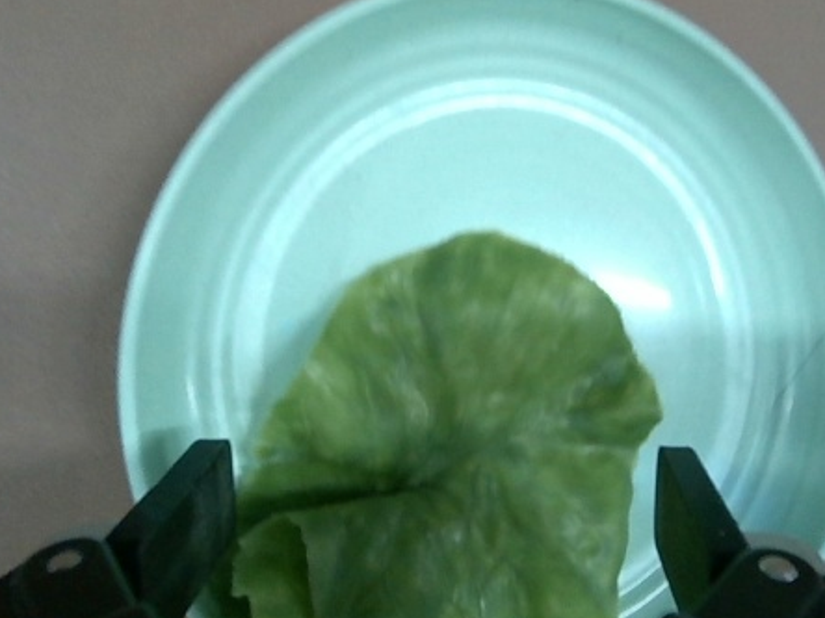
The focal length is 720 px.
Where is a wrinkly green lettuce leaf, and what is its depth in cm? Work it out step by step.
Position in the image: (450, 451)
Endpoints: (266, 417), (631, 496)
Size in pixels = sqrt((631 - 266)^2 + (496 - 417)^2) = 373 px
Real size ≈ 10.0 cm
Depth = focal length * real size / size in pixels = 720 * 10.0 / 373 = 19.3 cm
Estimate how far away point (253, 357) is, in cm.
17.8
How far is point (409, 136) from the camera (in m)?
0.20
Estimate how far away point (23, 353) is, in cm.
17.0
